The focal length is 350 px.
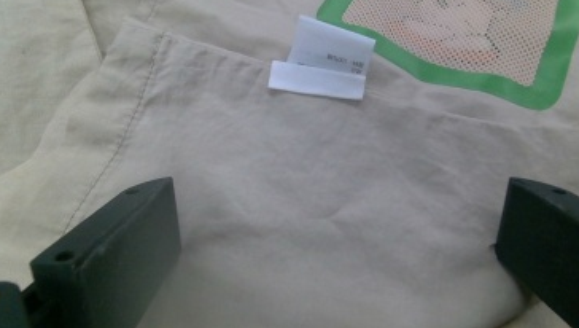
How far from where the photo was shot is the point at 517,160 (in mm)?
98

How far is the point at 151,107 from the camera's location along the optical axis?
11.0cm

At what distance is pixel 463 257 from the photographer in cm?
8.9

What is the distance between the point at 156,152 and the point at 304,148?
0.142ft

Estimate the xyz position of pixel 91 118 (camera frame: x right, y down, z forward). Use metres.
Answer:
(-0.060, -0.014, 0.107)

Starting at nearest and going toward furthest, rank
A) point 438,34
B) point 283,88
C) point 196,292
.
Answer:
point 196,292 → point 283,88 → point 438,34

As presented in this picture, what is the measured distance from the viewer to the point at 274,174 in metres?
0.100

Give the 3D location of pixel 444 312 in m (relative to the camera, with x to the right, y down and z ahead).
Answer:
(0.039, 0.038, 0.085)

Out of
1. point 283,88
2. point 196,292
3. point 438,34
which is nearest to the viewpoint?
point 196,292

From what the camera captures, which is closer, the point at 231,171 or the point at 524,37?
the point at 231,171

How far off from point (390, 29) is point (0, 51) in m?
0.141

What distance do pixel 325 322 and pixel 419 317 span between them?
0.024 meters

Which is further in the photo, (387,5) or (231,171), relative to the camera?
(387,5)

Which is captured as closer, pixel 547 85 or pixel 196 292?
pixel 196 292

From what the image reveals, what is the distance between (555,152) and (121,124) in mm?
130

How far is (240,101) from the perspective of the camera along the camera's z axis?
113 mm

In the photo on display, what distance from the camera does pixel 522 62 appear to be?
0.406ft

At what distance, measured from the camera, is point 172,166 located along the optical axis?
101 mm

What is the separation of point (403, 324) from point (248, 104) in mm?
78

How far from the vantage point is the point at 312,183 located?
0.099 metres

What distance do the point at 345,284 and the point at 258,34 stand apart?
92 millimetres

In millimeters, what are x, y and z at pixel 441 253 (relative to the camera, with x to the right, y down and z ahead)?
(41, 24, 90)

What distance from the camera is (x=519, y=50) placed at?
5.01 inches
